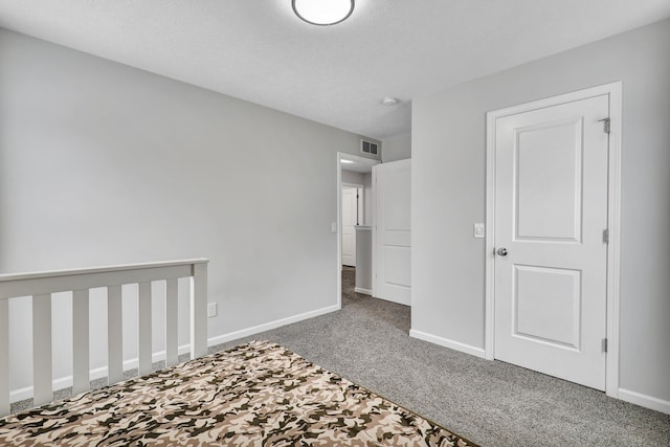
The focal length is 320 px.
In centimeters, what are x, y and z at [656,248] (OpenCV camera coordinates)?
(189, 15, 187)

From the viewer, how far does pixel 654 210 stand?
1.88m

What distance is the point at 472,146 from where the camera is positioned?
2.66m

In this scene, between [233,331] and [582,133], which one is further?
[233,331]

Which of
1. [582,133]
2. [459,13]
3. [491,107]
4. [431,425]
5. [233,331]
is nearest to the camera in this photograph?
[431,425]

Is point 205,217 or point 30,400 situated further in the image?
point 205,217

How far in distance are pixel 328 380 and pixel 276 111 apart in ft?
9.23

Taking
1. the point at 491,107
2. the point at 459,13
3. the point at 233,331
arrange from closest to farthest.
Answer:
1. the point at 459,13
2. the point at 491,107
3. the point at 233,331

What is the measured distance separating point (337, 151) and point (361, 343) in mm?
2289

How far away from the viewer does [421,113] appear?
3.00 meters

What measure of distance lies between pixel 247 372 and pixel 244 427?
1.30 ft

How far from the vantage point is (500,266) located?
99.0 inches

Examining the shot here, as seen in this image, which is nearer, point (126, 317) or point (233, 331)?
point (126, 317)

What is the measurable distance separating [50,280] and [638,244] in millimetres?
3087

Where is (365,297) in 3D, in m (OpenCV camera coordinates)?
(0.45, 1.08, 4.63)

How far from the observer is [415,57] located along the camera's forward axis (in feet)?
7.51

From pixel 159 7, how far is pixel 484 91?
2339 mm

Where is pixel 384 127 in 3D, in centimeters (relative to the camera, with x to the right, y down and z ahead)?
(62, -121, 400)

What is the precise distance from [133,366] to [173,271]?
1.36 m

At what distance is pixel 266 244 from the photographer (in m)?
3.29

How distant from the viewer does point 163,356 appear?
2.62m

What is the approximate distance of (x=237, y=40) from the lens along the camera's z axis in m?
2.08

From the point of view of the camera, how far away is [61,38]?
2.05m
